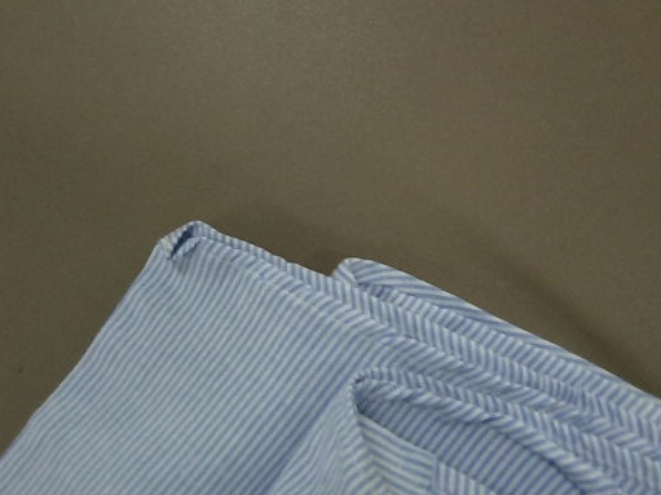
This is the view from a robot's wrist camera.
The spot at pixel x=62, y=16 sits 21.0 centimetres from the camera.
The camera is separated from the spot at pixel x=186, y=110 by 20.3 centimetres.
Relative to the camera, the shirt located at x=290, y=427 sits at a depth of 18.4 centimetres.
In this image, the depth of the spot at pixel x=512, y=261 is roughly 18.9 centimetres.
The spot at pixel x=646, y=376 lies at roughly 18.3 centimetres from the camera.
